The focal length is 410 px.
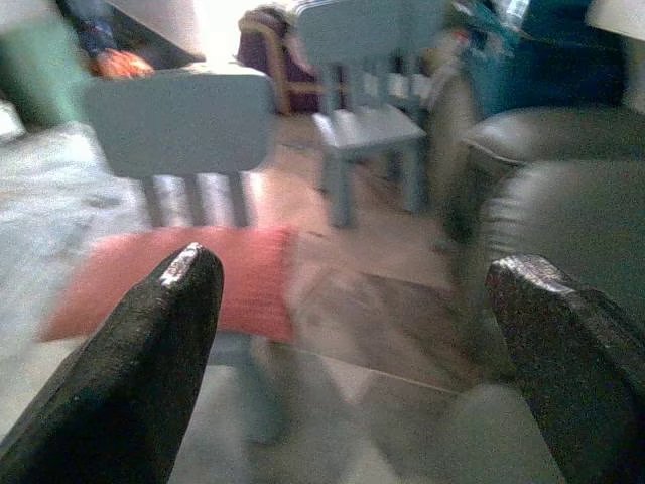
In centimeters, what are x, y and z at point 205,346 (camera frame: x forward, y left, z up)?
(8.9, 2.6, -2.3)

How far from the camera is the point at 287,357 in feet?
3.32

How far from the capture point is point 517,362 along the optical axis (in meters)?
0.09

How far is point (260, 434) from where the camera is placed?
0.83 metres

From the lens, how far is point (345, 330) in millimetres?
1067

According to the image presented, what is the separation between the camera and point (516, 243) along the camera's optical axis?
16.43 inches

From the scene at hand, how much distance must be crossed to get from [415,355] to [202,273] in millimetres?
972

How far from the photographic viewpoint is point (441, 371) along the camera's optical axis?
946 millimetres

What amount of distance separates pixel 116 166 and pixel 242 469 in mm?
658

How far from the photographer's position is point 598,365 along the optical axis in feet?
0.22

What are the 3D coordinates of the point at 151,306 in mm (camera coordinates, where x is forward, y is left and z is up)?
(71, 30, -12)

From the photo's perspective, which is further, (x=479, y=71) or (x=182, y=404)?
(x=479, y=71)

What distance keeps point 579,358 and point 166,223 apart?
0.90m

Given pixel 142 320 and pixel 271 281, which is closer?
pixel 142 320

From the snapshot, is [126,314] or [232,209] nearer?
[126,314]

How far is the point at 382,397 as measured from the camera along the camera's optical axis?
2.988 ft

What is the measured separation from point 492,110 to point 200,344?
2.760 feet

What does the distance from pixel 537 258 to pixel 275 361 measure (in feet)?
3.17

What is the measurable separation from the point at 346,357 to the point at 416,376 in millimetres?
171

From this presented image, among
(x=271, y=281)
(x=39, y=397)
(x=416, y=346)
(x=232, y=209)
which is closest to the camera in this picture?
(x=39, y=397)

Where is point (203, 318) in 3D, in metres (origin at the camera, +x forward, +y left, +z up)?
(0.086, 0.026, -0.017)

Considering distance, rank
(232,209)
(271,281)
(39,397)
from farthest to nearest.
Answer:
(232,209) → (271,281) → (39,397)

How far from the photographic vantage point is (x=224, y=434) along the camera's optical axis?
0.88 metres
